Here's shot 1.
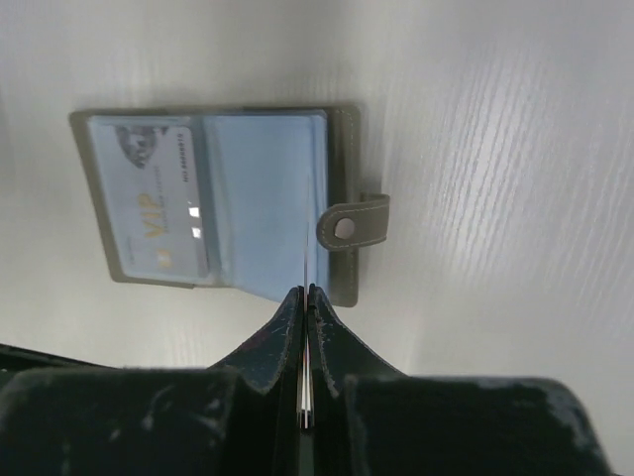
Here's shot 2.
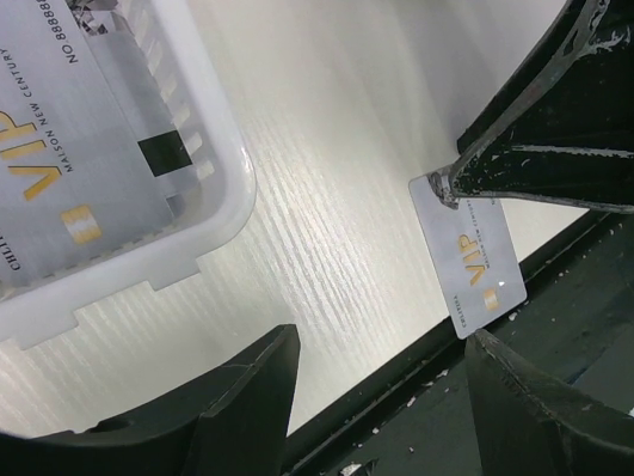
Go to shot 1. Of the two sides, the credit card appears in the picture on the left.
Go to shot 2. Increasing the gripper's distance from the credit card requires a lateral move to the left.
